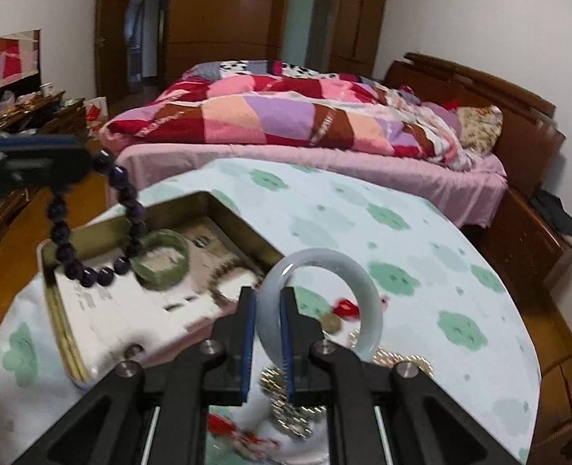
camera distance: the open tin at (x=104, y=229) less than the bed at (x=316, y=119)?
yes
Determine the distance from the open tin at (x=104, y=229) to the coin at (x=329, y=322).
Looks like 236 mm.
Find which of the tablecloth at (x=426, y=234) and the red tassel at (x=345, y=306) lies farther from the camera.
The tablecloth is farther.
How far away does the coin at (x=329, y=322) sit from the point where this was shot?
It's about 243 mm away.
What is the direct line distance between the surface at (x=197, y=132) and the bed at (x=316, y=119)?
435 mm
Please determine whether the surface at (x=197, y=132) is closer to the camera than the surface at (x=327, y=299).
no
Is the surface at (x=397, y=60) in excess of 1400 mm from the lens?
yes
